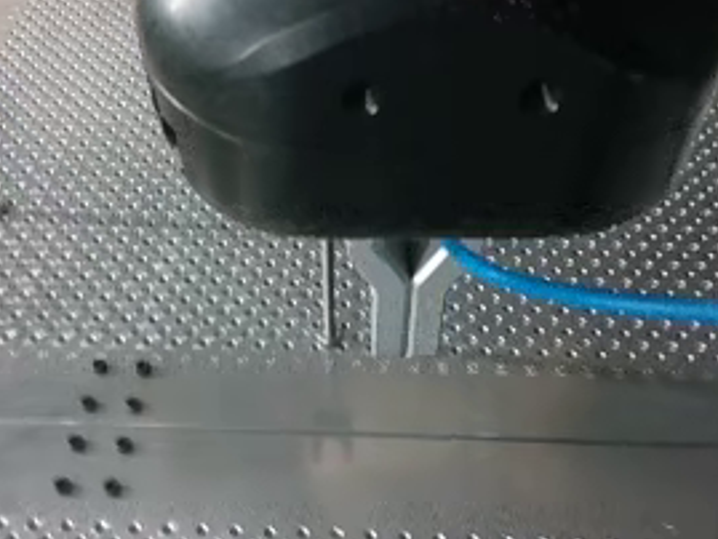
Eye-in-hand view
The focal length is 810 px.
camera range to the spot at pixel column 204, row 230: 65.4 cm
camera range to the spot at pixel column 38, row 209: 67.0 cm
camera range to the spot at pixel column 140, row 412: 53.3 cm
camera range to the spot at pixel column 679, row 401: 54.6 cm
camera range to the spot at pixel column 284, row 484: 49.9 cm
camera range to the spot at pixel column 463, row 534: 47.8 cm
